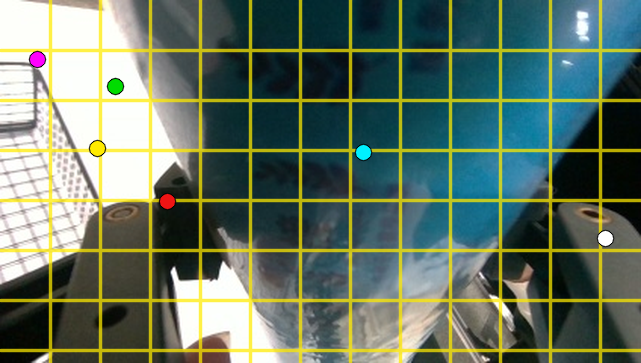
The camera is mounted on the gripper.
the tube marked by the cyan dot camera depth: 4.4 cm
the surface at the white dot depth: 6.4 cm
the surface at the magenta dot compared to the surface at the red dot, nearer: The surface at the red dot
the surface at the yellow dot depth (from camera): 32.4 cm
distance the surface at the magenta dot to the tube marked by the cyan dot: 43.1 cm
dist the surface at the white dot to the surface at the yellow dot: 38.3 cm
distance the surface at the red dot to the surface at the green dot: 37.0 cm
